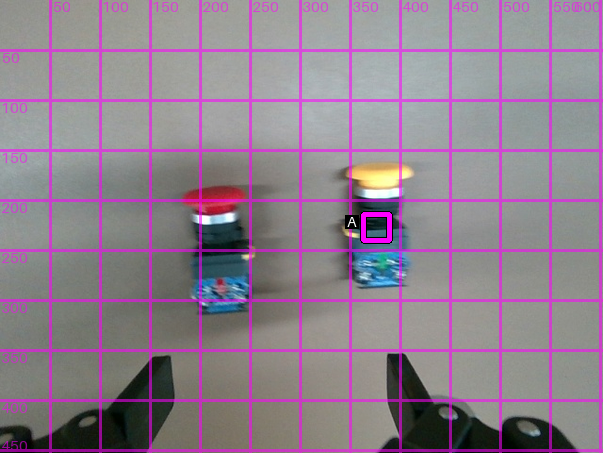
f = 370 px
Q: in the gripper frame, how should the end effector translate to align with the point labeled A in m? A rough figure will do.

Right: 0.06m, up: 0.05m.

